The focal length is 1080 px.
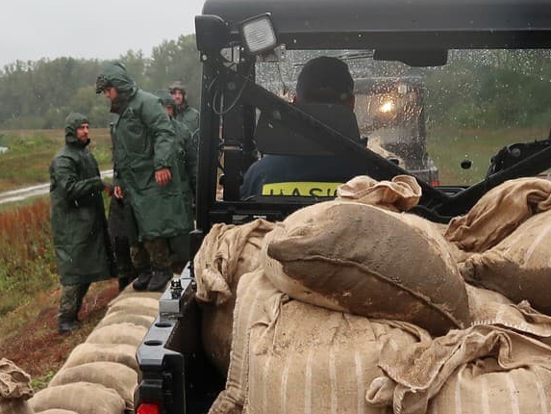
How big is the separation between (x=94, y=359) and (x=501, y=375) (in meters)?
3.82

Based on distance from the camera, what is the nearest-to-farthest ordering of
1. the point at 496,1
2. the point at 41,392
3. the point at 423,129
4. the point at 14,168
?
the point at 496,1
the point at 423,129
the point at 41,392
the point at 14,168

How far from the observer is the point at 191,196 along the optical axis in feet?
31.0

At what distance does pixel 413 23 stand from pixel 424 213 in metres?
0.67

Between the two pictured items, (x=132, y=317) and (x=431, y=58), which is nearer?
(x=431, y=58)

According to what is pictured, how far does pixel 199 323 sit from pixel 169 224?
17.7 feet

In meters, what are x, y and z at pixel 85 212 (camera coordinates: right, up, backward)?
(-1.56, -0.05, -8.84)

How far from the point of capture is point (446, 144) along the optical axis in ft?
14.8

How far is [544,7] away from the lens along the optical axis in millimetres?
3910

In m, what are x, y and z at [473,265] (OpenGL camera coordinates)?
(0.58, -0.17, -3.14)

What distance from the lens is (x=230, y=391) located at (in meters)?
2.98

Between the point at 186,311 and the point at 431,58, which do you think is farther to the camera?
the point at 431,58

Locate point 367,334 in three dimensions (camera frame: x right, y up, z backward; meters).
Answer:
(0.23, -0.32, -2.72)

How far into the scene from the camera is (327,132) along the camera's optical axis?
155 inches

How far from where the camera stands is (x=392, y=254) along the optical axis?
9.04ft

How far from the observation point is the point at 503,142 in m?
4.17

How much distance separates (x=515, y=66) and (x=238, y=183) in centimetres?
113

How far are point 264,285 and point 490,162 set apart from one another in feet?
4.79

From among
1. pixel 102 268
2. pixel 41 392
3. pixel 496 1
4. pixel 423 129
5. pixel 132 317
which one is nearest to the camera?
pixel 496 1

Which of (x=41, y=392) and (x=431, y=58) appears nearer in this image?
(x=431, y=58)

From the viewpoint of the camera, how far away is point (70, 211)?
29.0ft

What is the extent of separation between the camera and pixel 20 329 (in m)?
9.51

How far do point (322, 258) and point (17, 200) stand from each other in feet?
85.3
